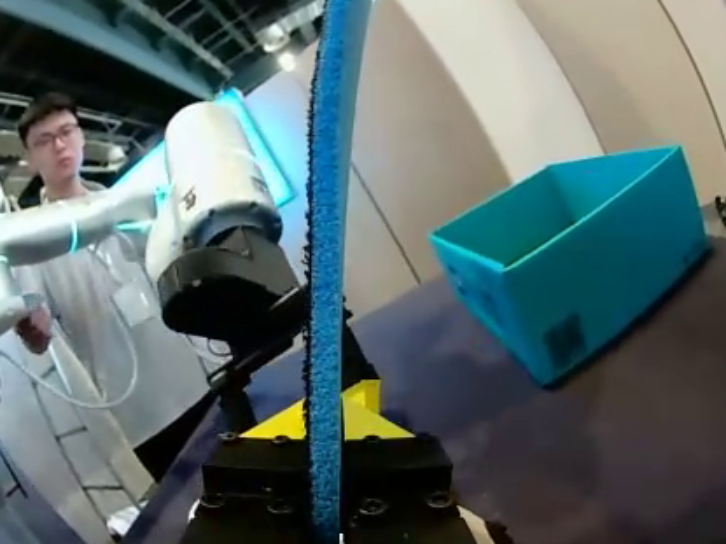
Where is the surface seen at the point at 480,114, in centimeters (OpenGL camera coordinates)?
(53.0, 68.8, -147.0)

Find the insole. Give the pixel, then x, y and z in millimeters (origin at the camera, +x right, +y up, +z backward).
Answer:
(331, 167), at (-6, 19, -66)

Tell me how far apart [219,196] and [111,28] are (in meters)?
6.077

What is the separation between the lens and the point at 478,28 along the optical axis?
1458mm

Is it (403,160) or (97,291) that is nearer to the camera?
(97,291)

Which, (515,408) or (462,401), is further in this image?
(462,401)

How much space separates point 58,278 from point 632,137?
2552 millimetres

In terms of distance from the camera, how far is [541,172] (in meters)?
0.642

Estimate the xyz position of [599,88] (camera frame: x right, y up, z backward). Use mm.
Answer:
(1334, 990, -1545)

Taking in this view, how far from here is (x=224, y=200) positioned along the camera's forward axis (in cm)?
28.2

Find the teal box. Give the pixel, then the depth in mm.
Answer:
[585, 254], 312 mm

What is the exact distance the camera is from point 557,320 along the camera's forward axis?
324 millimetres

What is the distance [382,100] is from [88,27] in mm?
4930

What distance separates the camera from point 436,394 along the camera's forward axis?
0.448m

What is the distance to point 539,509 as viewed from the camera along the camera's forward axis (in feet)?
0.698

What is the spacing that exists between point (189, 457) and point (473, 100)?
163.7 cm

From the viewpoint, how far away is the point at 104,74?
4240mm

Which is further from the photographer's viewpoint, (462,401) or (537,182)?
(537,182)

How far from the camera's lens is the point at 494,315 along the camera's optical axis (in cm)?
43.5
